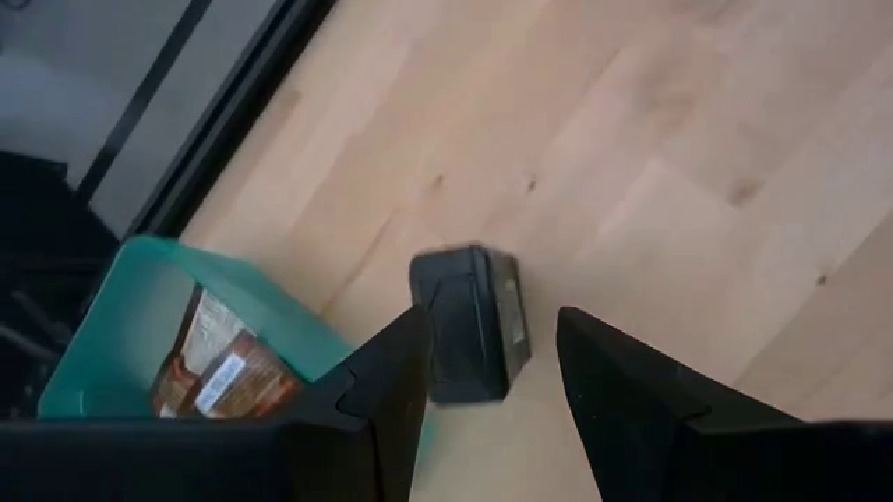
The distance from the fingertips to the dark tin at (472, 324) is 0.049 m.
The approach-axis offset between the TCP and the teal bin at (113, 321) is 0.114 m.
The left/right displacement of the teal bin relative to the tool tip is 0.189 m left.
